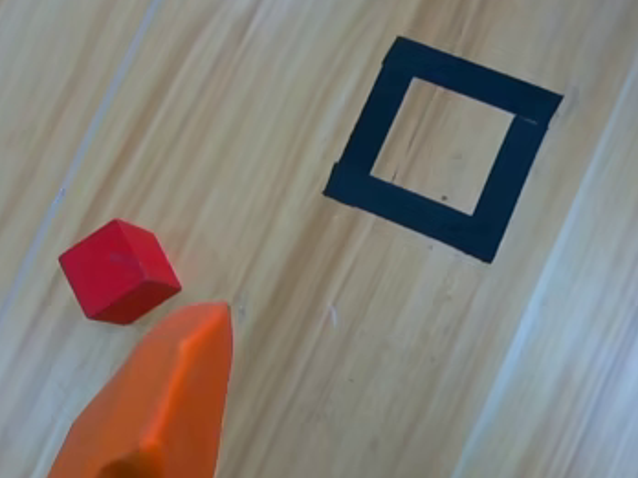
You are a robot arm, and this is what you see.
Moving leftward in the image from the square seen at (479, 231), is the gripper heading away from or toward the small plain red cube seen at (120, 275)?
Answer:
toward
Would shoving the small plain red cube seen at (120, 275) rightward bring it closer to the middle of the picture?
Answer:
yes
